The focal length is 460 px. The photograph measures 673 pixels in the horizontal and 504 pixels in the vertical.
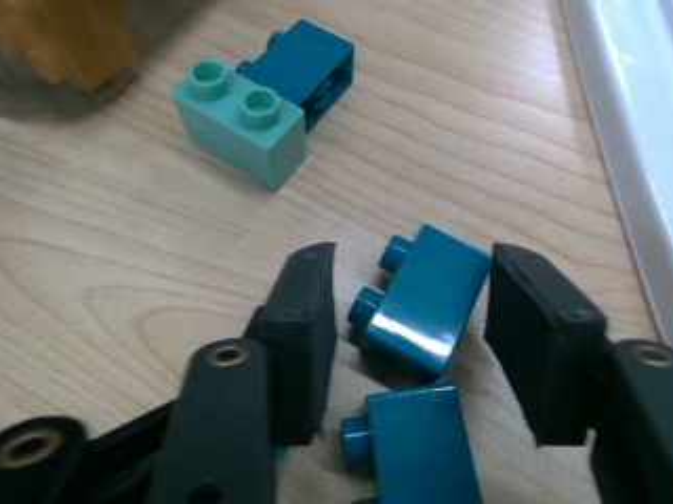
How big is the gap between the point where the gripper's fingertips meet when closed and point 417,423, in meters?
0.035

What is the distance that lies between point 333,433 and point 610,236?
0.094 metres

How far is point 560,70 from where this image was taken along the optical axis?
152 mm

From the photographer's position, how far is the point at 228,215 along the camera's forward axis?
4.98 inches

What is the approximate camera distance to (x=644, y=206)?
0.394 ft

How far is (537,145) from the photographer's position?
138 mm

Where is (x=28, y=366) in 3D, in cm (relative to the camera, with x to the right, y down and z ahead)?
(-7.0, 2.6, 11.0)

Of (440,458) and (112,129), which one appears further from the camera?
(112,129)

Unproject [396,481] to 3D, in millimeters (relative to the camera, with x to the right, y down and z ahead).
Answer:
(11, 43, 84)

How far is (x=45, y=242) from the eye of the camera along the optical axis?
0.123m

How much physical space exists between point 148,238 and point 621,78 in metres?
0.149

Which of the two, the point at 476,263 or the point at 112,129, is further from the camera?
the point at 112,129

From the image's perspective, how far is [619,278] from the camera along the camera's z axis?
4.70 inches

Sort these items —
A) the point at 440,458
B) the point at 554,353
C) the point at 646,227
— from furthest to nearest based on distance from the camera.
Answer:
the point at 646,227, the point at 440,458, the point at 554,353

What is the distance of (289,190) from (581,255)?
3.30 inches

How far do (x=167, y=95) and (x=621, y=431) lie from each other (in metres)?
0.144

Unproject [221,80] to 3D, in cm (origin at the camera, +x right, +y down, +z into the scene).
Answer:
(-2.8, -4.2, 11.4)

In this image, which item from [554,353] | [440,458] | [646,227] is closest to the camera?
[554,353]

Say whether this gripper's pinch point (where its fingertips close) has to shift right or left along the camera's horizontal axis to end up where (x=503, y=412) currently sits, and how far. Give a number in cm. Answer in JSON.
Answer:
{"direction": "right", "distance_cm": 2.1}

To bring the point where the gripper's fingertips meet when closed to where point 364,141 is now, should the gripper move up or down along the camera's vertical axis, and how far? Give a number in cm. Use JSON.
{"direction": "up", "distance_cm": 4.0}

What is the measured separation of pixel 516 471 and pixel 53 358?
0.109 meters

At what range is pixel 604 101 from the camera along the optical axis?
138mm

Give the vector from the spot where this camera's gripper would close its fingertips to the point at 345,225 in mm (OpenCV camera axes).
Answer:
(-16, -14, 14)

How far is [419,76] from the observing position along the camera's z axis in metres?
0.149

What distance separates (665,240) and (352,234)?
0.083 m

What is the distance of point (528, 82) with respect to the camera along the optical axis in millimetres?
149

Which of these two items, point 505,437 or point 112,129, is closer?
point 505,437
